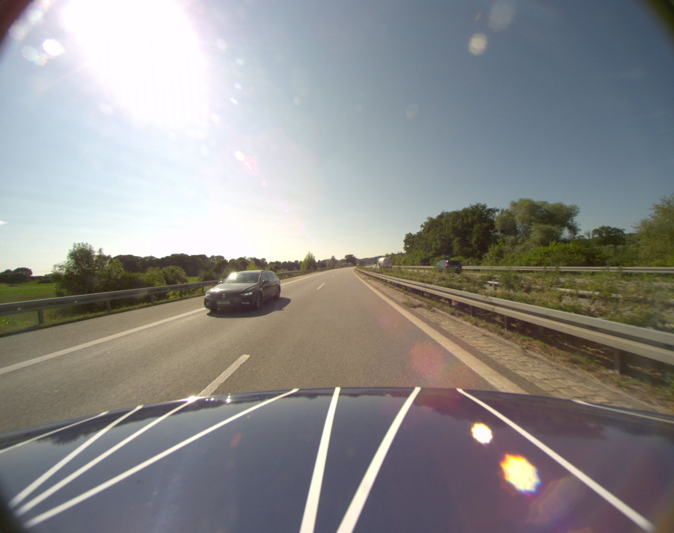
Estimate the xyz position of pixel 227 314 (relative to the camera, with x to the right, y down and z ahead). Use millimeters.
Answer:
(-4045, 1644, 8606)

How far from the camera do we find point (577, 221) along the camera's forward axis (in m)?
44.4

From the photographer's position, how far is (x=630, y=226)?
959 inches

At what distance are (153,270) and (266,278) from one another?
3365 inches

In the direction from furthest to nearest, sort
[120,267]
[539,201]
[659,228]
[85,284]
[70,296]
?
[539,201]
[120,267]
[85,284]
[70,296]
[659,228]

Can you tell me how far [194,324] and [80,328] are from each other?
3267mm

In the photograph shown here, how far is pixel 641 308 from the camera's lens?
3252mm

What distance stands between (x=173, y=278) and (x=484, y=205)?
9382 cm

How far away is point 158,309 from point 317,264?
66170mm

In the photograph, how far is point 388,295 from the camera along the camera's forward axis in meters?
13.0

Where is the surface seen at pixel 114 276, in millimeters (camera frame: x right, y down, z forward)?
(-27972, 896, 29583)

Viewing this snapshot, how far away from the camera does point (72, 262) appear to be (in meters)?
27.7

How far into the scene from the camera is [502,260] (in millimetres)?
31466

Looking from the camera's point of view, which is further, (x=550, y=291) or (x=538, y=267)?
(x=538, y=267)

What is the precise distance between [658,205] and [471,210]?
3097 cm

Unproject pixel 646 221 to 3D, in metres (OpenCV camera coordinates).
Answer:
(29.49, -4.59, 22.62)

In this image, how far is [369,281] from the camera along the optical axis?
78.9ft

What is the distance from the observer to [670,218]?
2108cm

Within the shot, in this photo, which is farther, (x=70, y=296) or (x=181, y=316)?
(x=70, y=296)

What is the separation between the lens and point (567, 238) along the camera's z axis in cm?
4086

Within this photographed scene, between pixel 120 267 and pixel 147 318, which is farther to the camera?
pixel 120 267

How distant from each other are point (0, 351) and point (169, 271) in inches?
3522

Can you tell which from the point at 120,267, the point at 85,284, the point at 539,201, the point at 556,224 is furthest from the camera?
the point at 539,201
